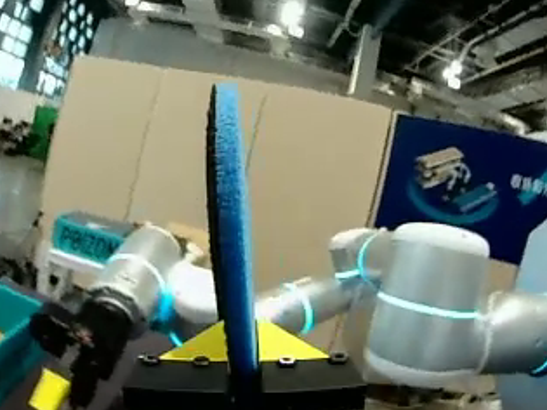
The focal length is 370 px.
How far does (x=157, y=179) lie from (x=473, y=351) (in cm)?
229.8

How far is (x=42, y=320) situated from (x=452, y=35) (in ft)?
26.765

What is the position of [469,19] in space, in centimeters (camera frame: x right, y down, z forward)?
(393.8, -352.3, 580.2)

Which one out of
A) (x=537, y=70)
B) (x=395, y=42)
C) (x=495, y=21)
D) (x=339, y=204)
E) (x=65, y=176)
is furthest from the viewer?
(x=395, y=42)

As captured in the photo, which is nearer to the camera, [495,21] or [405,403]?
[405,403]

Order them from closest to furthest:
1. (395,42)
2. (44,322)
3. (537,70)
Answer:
(44,322) < (537,70) < (395,42)

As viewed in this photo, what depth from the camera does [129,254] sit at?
0.509 meters

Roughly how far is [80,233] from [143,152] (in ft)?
3.101

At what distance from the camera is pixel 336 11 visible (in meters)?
7.125

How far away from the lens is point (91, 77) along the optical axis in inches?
92.60

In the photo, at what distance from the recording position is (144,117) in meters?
2.372

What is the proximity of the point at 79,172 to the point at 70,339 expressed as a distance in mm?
2383

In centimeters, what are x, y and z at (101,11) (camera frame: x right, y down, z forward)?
(-448.7, -506.4, 791.5)

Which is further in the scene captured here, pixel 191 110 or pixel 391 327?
pixel 191 110

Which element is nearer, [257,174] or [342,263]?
[342,263]

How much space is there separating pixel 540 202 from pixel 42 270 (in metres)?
2.508

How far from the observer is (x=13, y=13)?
5934 mm

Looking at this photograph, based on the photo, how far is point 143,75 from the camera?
235.9 centimetres

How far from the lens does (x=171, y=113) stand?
236.2cm

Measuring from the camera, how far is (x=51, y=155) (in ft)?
7.798

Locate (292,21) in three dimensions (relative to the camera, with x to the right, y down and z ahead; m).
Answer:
(0.465, -3.980, 7.309)

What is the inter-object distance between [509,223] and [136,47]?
884.6 cm

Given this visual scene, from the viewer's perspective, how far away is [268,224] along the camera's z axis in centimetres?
227.1
